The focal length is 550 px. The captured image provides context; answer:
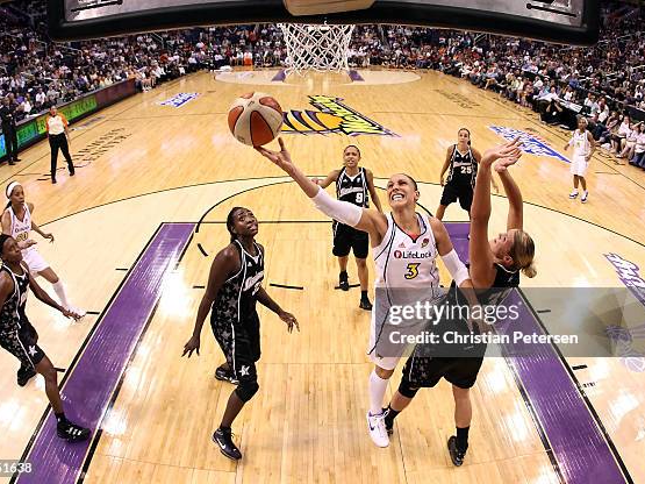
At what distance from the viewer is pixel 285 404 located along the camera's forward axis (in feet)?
15.4

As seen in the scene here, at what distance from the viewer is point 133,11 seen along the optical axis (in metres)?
2.41

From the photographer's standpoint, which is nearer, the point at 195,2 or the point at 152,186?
the point at 195,2

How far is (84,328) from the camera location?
5767 millimetres

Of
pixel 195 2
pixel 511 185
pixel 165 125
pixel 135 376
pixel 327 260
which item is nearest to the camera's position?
pixel 195 2

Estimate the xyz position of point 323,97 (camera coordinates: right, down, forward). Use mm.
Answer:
(36, -4892, 18755)

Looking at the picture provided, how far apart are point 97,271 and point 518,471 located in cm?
533

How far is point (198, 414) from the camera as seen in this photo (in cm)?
457

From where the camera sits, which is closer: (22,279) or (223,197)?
(22,279)

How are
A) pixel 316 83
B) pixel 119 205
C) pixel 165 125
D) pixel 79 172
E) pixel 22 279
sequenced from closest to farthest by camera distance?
1. pixel 22 279
2. pixel 119 205
3. pixel 79 172
4. pixel 165 125
5. pixel 316 83

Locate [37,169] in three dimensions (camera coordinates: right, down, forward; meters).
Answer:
(-5.95, -1.52, 11.48)

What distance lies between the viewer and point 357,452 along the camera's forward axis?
165 inches

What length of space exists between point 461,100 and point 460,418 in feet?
57.0

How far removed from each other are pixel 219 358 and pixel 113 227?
3965mm

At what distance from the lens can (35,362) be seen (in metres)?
4.07

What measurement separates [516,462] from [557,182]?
7851mm

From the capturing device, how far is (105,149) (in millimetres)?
12924

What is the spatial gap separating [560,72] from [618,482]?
19.3 meters

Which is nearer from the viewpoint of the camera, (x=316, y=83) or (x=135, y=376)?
(x=135, y=376)

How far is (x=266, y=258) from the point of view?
7330mm

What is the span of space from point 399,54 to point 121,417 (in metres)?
27.8

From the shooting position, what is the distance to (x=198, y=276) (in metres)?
6.87

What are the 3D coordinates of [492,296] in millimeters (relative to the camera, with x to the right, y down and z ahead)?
(1026, 327, 3377)
